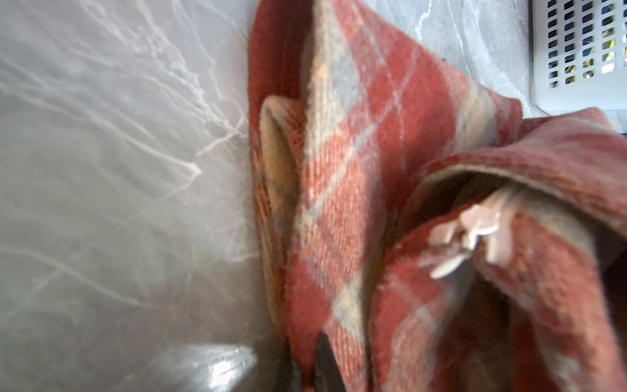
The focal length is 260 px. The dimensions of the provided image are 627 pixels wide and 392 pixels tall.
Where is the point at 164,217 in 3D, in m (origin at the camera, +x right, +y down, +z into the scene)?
(-0.041, 0.006, 0.072)

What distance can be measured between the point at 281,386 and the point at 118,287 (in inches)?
1.89

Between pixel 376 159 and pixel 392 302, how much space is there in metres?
0.047

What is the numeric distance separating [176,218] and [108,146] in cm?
2.3

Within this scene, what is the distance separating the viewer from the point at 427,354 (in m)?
0.111

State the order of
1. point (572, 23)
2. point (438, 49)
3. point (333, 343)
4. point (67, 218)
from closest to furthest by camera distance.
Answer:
point (67, 218) < point (333, 343) < point (438, 49) < point (572, 23)

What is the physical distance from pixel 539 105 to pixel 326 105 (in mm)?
373

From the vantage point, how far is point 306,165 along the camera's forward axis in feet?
0.226

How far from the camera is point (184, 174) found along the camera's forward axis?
75 mm

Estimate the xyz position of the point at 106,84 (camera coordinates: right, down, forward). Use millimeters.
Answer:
(-51, -26, 64)

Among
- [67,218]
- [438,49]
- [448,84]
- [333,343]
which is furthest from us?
[438,49]

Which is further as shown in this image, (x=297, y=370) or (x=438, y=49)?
(x=438, y=49)

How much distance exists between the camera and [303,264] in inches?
2.89

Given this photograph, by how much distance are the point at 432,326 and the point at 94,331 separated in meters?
0.115

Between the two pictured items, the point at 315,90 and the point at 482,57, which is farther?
the point at 482,57

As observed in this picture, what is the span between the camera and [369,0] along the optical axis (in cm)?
12.9

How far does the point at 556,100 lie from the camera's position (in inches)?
11.97

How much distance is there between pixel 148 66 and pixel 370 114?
63 millimetres

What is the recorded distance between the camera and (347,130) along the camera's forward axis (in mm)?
75

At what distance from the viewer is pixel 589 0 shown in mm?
270

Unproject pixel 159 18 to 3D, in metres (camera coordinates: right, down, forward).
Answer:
(-0.042, -0.045, 0.072)

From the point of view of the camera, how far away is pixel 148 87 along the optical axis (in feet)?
0.229

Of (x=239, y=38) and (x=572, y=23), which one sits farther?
(x=572, y=23)
